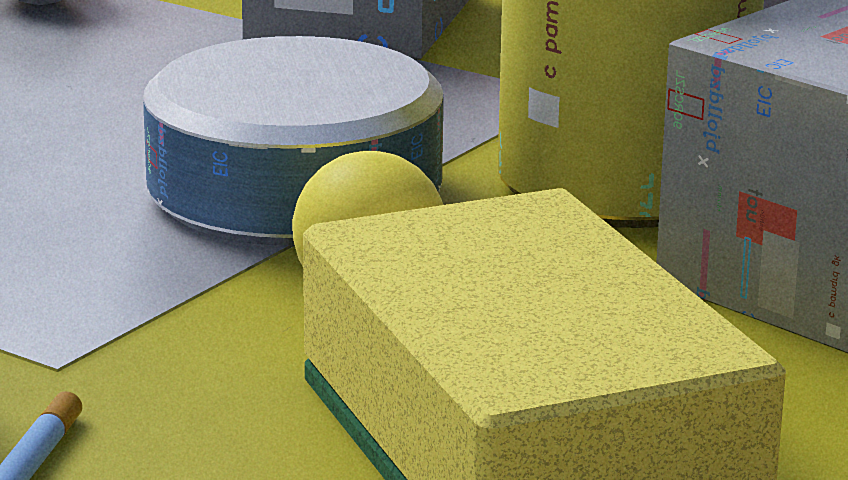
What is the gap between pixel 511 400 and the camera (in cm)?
45.1

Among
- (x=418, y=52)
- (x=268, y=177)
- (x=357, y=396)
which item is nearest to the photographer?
(x=357, y=396)

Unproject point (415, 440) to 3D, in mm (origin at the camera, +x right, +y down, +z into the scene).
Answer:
(-2, 42, 479)

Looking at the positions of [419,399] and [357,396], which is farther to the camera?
[357,396]

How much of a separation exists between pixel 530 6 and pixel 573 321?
161 millimetres

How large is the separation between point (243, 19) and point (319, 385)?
268mm

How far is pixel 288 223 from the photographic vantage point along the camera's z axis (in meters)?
0.614

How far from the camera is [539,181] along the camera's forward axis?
25.17 inches

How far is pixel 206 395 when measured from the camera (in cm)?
54.0

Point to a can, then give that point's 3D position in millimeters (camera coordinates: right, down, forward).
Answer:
[279,127], at (-39, -30, 607)

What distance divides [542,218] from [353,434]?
69mm

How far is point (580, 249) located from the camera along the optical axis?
1.708 feet

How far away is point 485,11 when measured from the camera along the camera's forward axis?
82.2cm

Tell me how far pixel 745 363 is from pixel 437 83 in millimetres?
204

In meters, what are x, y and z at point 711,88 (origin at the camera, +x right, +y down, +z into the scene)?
(0.072, -0.038, 0.571)

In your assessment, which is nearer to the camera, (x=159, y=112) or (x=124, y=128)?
(x=159, y=112)

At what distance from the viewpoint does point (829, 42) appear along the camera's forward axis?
1.892 feet

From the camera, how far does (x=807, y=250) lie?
564 mm
